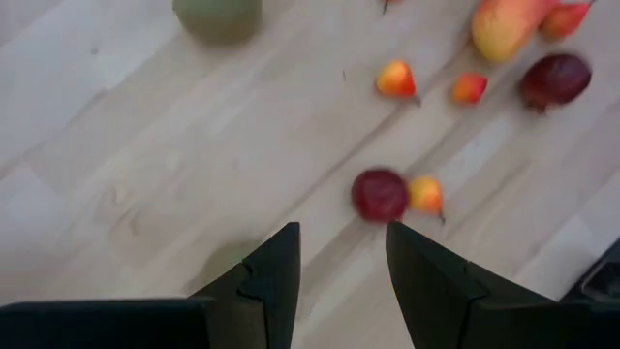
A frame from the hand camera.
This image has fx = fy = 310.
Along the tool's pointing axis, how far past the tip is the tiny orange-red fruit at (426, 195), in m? About 0.152 m
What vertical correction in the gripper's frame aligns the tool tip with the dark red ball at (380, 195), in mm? Down: 43 mm
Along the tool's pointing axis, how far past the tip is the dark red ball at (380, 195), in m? About 0.133 m
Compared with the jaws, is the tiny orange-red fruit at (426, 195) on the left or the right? Right
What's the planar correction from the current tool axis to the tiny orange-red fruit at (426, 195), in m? Right: 0.087 m, down: 0.051 m
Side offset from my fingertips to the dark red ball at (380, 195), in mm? Right: 43 mm
